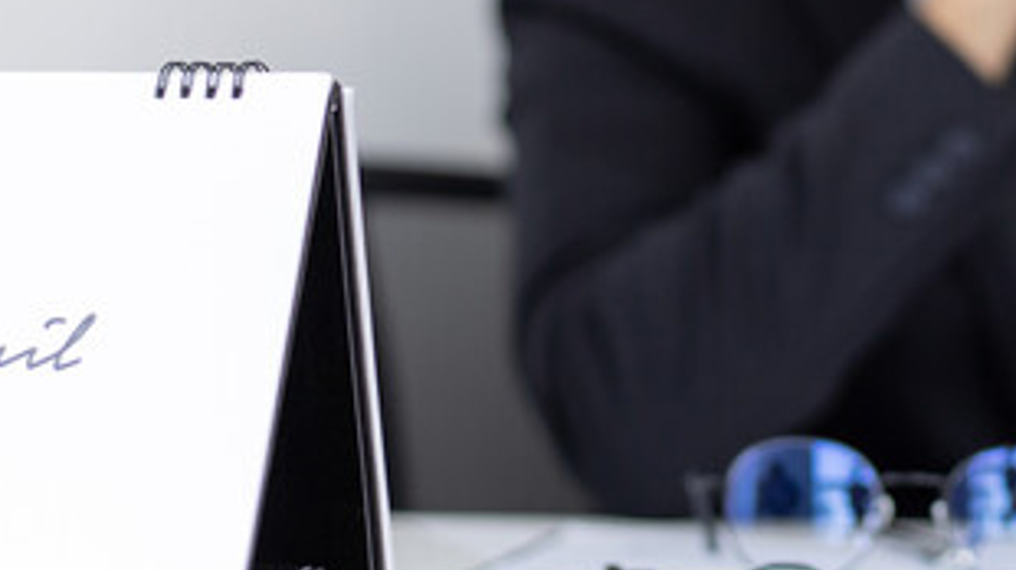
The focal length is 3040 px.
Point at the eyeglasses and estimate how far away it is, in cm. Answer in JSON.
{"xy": [857, 509], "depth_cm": 114.0}
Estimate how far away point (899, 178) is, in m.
1.320
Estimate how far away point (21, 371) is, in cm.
81.5
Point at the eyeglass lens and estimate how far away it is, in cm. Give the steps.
Location: (804, 502)
Edges: (725, 496), (889, 509)
Apparent size = √((889 - 725)² + (509 - 496)²) = 165 px
Physical size ≈ 6.2 cm
Depth = focal length × physical size / apparent size = 3040 × 6.2 / 165 = 114.2 cm
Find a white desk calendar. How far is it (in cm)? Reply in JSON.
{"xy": [40, 365], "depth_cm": 81.3}
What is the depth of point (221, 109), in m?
0.808
